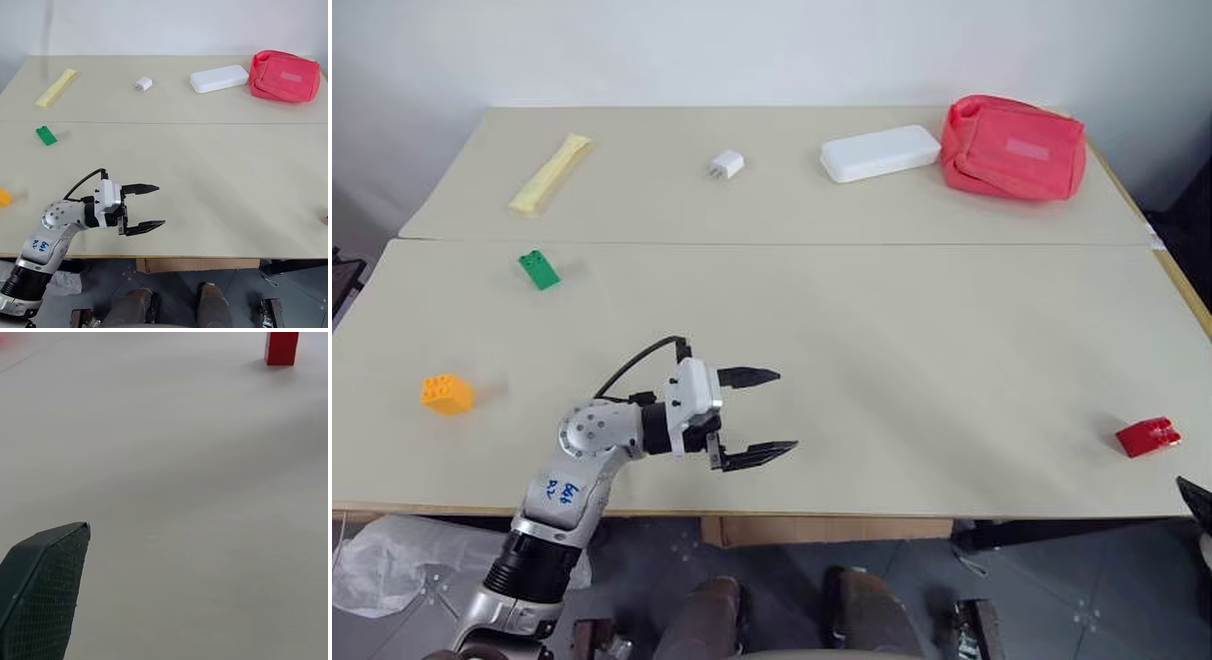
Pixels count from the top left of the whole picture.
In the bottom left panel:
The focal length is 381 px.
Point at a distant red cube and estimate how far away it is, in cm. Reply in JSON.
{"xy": [282, 343], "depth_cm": 45.0}
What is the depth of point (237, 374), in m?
0.436
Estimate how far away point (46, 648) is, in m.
0.071
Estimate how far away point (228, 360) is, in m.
0.479
